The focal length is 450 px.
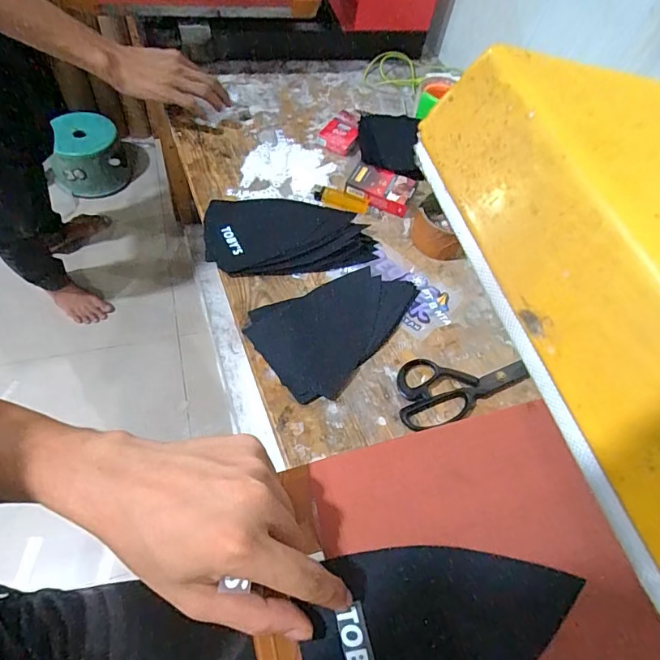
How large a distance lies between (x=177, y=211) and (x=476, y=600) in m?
1.415

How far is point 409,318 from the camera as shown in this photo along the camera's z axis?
0.549 meters

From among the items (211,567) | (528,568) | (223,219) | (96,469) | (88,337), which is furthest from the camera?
(88,337)

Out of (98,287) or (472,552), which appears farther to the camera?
(98,287)

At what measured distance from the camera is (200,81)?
0.649 metres

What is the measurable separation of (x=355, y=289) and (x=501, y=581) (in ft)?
1.166

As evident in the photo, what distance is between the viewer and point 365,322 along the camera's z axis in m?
0.537

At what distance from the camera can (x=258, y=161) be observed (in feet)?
2.161

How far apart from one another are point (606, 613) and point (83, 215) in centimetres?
165.5

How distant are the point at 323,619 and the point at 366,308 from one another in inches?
13.78

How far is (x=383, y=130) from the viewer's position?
0.685 metres

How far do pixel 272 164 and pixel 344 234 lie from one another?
6.57 inches

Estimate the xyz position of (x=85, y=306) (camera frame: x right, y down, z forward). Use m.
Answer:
(-0.712, -0.070, 1.324)

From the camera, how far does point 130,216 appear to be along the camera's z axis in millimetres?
1525

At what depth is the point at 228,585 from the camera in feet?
0.752

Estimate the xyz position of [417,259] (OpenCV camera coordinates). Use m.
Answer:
(0.116, -0.093, 0.604)

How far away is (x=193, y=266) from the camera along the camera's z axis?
1.396m

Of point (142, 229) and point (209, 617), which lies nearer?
point (209, 617)

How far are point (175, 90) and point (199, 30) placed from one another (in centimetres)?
16.3

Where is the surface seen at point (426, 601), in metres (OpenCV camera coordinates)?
(0.057, 0.161, 0.270)

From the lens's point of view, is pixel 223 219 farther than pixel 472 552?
Yes

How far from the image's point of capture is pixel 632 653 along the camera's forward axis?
26.2cm

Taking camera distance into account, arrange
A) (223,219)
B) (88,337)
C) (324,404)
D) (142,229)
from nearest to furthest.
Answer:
1. (324,404)
2. (223,219)
3. (88,337)
4. (142,229)
